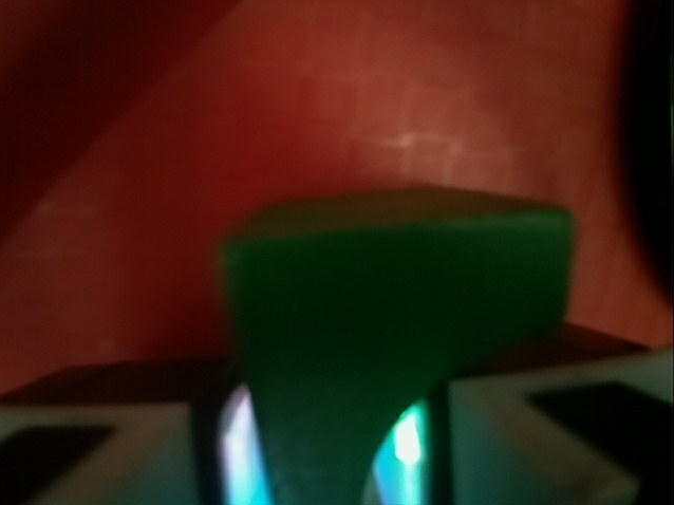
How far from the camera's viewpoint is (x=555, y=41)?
1.94 inches

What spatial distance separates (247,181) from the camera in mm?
49

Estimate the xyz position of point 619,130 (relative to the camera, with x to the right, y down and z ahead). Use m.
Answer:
(0.045, -0.019, 0.053)

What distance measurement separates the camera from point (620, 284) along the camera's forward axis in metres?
0.058

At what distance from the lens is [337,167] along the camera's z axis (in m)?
0.050

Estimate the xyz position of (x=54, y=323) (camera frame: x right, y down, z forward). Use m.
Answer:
(-0.045, 0.011, 0.051)

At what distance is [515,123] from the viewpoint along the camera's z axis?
51 millimetres

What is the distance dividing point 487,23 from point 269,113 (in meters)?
0.033

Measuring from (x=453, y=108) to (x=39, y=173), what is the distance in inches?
2.40

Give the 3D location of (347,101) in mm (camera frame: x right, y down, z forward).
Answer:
(1, -21, 49)

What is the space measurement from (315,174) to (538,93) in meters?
0.035

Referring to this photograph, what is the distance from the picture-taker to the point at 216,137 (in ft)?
0.157

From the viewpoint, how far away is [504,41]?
0.049 meters

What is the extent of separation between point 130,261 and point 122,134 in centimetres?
1.8

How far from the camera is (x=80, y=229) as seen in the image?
0.159 feet

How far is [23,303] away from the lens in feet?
0.163

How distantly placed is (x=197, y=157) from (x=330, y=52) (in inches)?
0.93

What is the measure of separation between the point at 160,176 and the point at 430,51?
0.138 feet
